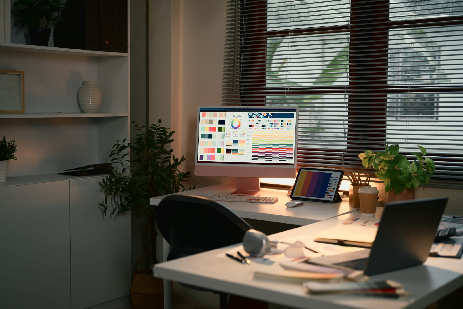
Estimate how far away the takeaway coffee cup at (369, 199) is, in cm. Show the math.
Edges: (368, 186), (368, 215)
Actual size: about 12.5 cm
Apparent size = 215 - 186 = 29 px
Focal length: about 640 px
Distance = focal length * actual size / apparent size = 640 * 12.5 / 29 = 275.9 cm
